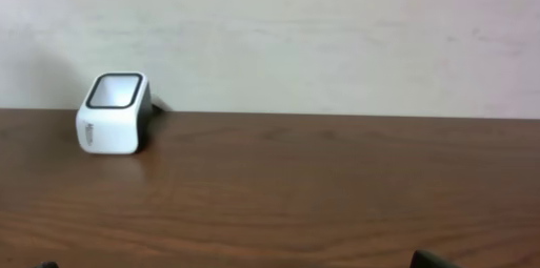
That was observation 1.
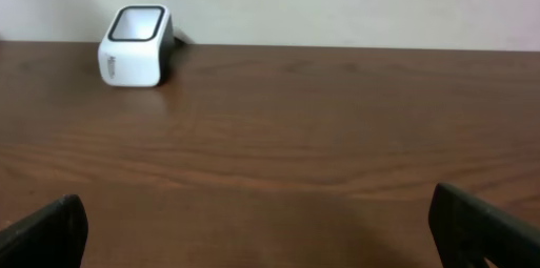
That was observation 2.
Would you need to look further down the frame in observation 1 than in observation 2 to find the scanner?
yes
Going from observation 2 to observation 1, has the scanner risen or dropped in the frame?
dropped
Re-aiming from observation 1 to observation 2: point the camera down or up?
down
